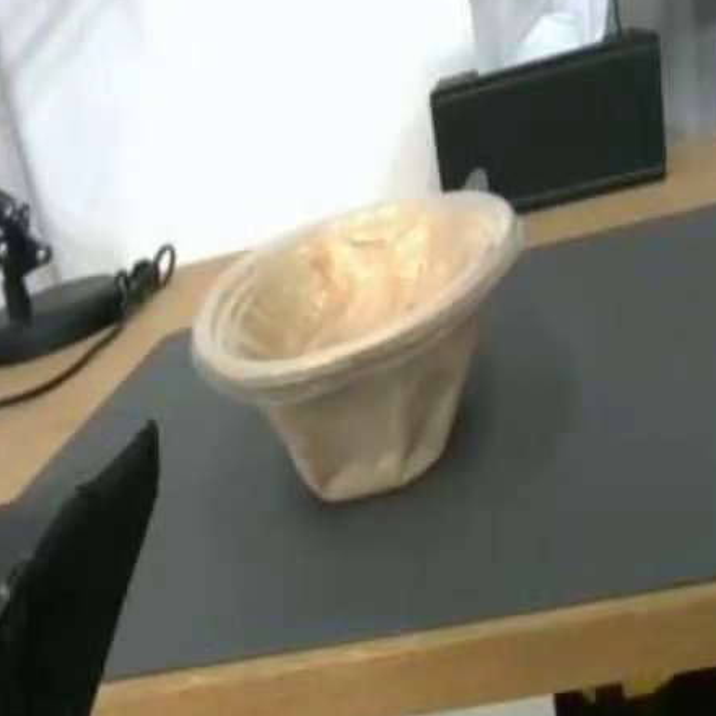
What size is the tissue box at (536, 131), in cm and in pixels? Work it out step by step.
Physical size ≈ 19.0 cm
Opposite edges: (438, 155), (660, 101)
Size in pixels = √((660 − 438)² + (155 − 101)²) = 228 px
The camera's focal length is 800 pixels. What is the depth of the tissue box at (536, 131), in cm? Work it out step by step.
Distance from the camera = focal length × physical size / size in pixels = 800 × 19.0 / 228 = 66.7 cm
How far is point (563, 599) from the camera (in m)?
0.276
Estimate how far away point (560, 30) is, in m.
0.699
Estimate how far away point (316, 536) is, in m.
0.349
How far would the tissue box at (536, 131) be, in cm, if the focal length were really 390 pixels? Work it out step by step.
Distance from the camera = focal length × physical size / size in pixels = 390 × 19.0 / 228 = 32.5 cm
